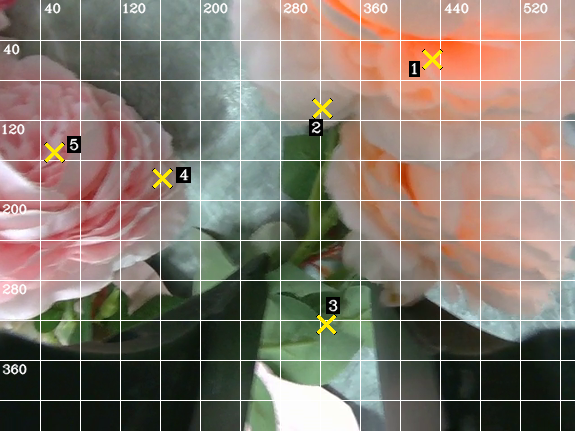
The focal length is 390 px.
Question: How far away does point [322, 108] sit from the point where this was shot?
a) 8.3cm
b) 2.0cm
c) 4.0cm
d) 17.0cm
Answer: a

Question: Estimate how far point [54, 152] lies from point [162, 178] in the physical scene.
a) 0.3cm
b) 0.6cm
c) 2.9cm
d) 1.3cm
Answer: c

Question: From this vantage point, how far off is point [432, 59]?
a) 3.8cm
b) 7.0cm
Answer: b

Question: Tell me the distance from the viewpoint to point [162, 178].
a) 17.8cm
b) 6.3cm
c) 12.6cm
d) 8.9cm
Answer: c

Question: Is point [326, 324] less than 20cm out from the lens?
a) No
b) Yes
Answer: b

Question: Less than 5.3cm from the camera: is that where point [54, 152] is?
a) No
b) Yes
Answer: a

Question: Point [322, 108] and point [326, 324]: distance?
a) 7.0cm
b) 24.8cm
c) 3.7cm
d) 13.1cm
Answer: a

